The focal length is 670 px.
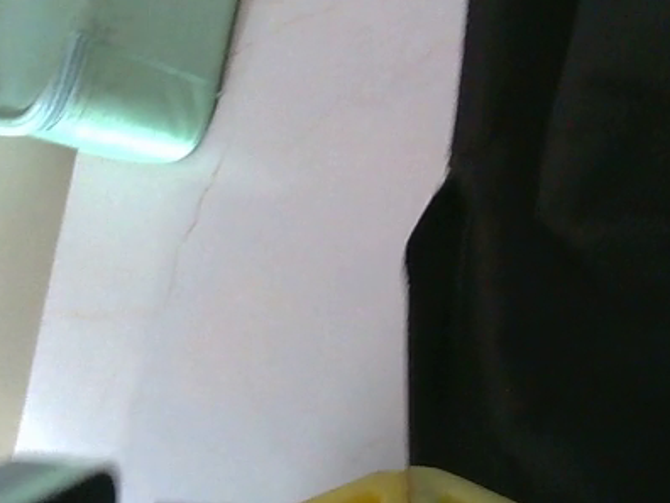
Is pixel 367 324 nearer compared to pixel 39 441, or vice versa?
pixel 367 324

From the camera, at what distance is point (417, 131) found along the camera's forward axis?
289 millimetres

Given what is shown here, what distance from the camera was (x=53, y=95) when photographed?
361 mm

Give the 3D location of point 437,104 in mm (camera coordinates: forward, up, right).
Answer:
(283, 63, 44)

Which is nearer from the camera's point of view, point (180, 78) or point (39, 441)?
point (180, 78)

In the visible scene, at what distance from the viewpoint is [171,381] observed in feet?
1.321

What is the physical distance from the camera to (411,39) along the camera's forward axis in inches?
11.80

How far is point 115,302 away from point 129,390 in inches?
2.55

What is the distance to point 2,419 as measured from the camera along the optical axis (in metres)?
0.596

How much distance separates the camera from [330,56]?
1.112 ft

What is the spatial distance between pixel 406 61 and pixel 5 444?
0.506 meters

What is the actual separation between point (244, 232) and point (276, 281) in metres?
0.042

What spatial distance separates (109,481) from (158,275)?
0.287 meters

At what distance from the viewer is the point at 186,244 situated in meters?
0.412

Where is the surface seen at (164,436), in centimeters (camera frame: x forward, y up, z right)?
(40.1, -10.9, -10.0)

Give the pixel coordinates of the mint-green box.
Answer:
(102, 12)

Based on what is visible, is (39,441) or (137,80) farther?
(39,441)

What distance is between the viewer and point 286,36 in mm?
370
